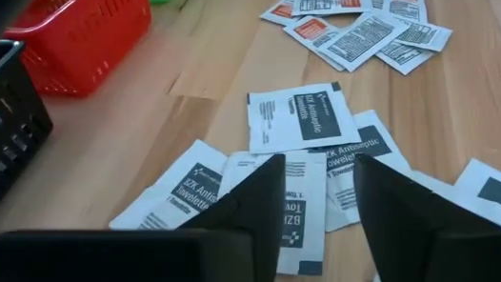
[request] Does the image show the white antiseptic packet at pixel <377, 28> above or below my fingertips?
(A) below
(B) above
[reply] B
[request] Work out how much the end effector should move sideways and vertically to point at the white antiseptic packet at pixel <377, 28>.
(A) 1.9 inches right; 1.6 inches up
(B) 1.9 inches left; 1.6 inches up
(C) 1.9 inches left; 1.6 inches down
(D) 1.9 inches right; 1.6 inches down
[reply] A
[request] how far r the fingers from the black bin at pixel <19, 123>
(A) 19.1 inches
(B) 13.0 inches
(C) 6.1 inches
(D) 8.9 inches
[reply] C
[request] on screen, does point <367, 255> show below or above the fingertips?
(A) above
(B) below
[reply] B
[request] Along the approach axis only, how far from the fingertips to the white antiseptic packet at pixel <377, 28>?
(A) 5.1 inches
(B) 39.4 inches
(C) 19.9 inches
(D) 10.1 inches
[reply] A
